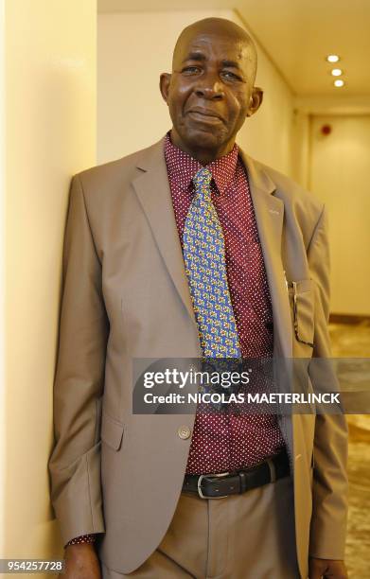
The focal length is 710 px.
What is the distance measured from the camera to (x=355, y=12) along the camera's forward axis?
16.9 ft

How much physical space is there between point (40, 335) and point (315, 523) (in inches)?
31.0

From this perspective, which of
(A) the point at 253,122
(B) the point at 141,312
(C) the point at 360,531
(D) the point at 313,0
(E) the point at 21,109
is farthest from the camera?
(A) the point at 253,122

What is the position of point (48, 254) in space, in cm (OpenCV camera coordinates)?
(-26, -7, 135)

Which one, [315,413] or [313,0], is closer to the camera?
[315,413]

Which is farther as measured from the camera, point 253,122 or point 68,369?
point 253,122

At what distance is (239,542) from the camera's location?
1460 millimetres

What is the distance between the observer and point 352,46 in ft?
20.6

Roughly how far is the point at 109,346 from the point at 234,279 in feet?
0.97

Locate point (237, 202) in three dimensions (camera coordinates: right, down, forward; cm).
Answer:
(11, -19, 156)

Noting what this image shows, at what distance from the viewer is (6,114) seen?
1109 mm

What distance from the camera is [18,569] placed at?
4.08ft

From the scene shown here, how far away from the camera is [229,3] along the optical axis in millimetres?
4906

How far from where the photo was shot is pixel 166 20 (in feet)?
16.9

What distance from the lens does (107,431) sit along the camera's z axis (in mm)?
1438

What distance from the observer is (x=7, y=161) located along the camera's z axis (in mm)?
1119

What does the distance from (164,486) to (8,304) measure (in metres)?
0.50

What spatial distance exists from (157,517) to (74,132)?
808 millimetres

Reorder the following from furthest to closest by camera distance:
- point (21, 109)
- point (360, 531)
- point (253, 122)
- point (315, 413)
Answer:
point (253, 122) → point (360, 531) → point (315, 413) → point (21, 109)

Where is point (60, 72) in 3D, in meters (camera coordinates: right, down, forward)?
(-0.24, -0.43, 1.39)

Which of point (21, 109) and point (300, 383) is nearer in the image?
point (21, 109)

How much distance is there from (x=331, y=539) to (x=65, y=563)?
1.99ft

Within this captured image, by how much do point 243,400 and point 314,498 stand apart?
359mm
